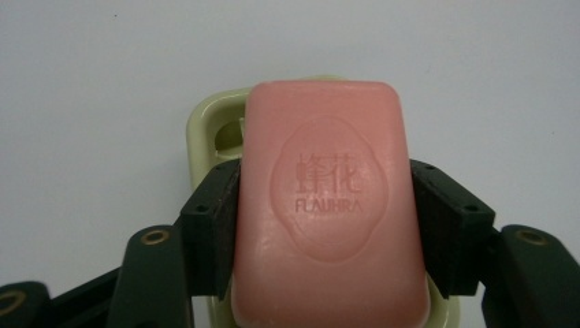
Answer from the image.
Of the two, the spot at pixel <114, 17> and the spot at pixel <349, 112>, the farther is the spot at pixel <114, 17>.
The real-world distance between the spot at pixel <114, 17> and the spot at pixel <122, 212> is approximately 14.4 cm.
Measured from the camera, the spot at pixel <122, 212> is 14.4 cm away.
